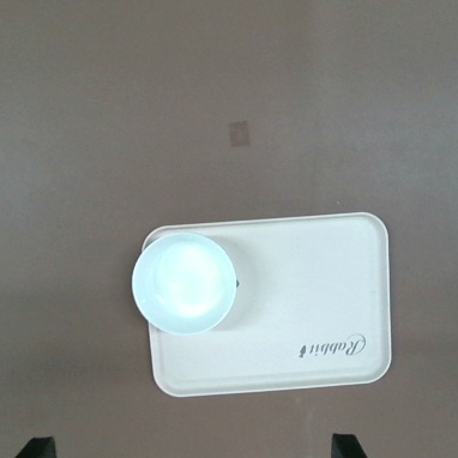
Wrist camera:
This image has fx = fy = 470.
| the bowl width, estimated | 0.119 m |
